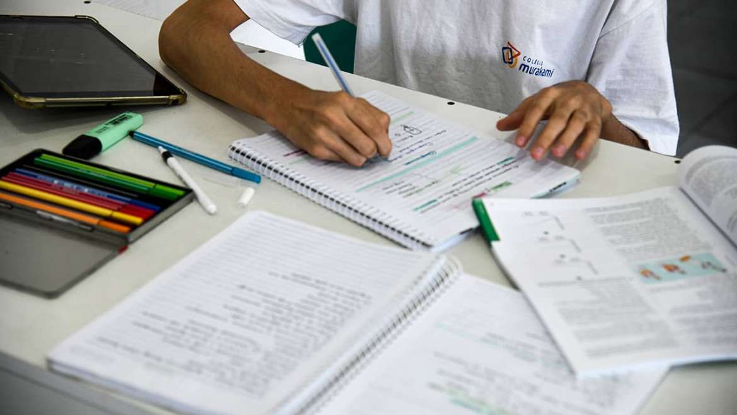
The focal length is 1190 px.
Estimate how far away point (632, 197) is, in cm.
93.9
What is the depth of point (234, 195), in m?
0.942
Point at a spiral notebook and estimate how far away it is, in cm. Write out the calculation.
Position in the image: (411, 176)
Edges: (228, 152), (576, 180)
Size in the image = √((576 - 228)² + (180 - 152)²) = 349 px
True size ≈ 28.1 cm
Distance = focal length × true size / size in the image = 1190 × 28.1 / 349 = 95.8 cm
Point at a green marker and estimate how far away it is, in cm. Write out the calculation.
Position in the image: (103, 136)
Edges: (65, 154), (142, 116)
Size in the image = √((142 - 65)² + (154 - 116)²) = 86 px
True size ≈ 7.3 cm
Distance = focal length × true size / size in the image = 1190 × 7.3 / 86 = 101.0 cm
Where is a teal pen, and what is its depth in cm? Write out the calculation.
Position in the image: (195, 156)
Edges: (130, 133), (260, 180)
Size in the image = √((260 - 130)² + (180 - 133)²) = 138 px
True size ≈ 11.4 cm
Distance = focal length × true size / size in the image = 1190 × 11.4 / 138 = 98.3 cm
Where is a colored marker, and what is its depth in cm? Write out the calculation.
Position in the image: (78, 195)
Edges: (3, 177), (153, 214)
Size in the image = √((153 - 3)² + (214 - 177)²) = 154 px
True size ≈ 11.9 cm
Distance = focal length × true size / size in the image = 1190 × 11.9 / 154 = 92.0 cm
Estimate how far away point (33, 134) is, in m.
1.016
